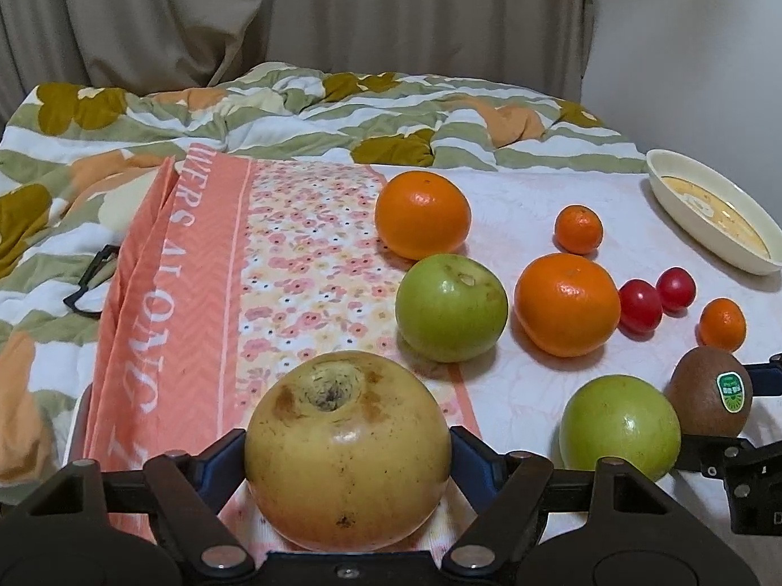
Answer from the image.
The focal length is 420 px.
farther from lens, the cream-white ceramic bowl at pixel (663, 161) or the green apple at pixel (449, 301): The cream-white ceramic bowl
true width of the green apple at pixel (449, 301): 5.2 cm
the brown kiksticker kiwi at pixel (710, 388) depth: 14.8 cm
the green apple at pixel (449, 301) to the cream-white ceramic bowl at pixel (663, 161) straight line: 40.2 cm
